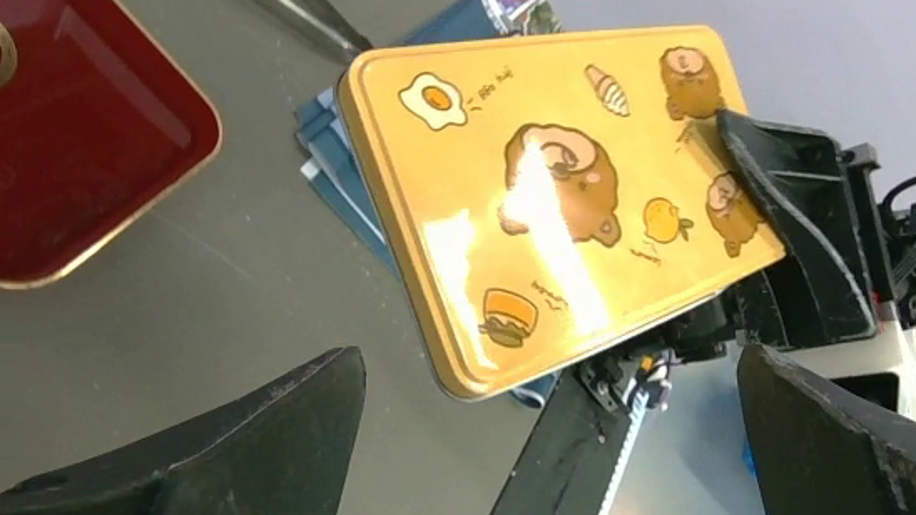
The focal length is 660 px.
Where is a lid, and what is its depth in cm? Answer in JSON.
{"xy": [559, 209], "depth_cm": 23.2}
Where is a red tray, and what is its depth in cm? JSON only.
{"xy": [106, 124], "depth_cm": 38.0}
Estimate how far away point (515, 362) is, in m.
0.21
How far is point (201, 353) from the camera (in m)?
0.40
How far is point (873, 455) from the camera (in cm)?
8.6
